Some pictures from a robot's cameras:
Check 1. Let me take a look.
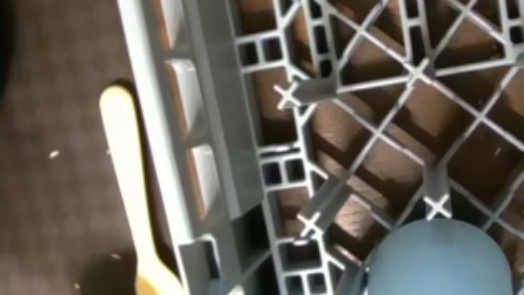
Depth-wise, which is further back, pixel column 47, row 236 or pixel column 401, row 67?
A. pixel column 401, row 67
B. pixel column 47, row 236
B. pixel column 47, row 236
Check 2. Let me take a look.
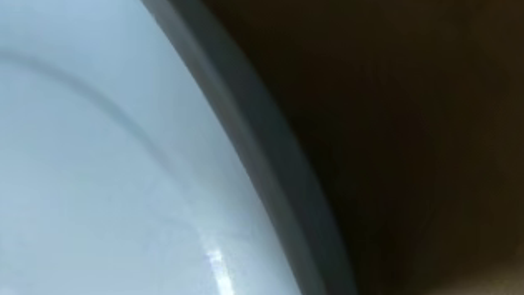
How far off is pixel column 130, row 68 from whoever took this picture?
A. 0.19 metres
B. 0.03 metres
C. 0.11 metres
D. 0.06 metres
C. 0.11 metres
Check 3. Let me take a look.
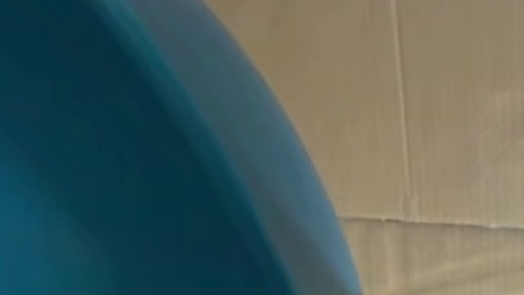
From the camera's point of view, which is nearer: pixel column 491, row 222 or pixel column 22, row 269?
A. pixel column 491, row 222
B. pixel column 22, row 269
B. pixel column 22, row 269
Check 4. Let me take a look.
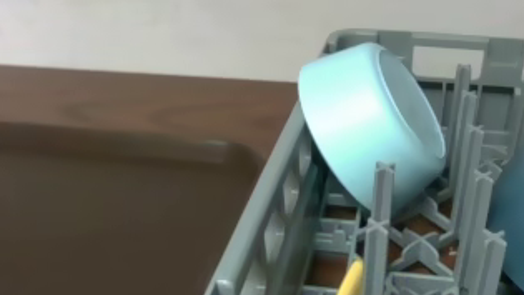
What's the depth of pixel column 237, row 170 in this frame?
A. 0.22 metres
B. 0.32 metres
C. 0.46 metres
C. 0.46 metres
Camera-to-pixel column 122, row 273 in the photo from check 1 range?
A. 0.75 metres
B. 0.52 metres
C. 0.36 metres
C. 0.36 metres
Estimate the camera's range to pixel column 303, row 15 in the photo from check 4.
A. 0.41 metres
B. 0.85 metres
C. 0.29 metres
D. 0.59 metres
D. 0.59 metres
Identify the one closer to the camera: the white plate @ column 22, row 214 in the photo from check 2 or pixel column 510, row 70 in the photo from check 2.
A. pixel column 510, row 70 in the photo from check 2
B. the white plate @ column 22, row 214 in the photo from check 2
A. pixel column 510, row 70 in the photo from check 2
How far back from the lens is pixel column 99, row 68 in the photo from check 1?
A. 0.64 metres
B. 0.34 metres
B. 0.34 metres
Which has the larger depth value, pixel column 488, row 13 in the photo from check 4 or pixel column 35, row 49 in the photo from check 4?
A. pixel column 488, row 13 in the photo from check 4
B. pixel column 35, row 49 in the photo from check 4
B. pixel column 35, row 49 in the photo from check 4
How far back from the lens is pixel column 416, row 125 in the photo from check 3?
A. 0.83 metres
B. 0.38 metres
B. 0.38 metres
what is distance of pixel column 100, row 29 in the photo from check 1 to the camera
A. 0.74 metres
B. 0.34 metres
B. 0.34 metres
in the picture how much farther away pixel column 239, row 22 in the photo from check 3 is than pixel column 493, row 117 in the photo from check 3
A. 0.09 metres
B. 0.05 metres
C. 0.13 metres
A. 0.09 metres
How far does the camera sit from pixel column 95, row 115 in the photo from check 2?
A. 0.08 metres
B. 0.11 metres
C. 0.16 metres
B. 0.11 metres
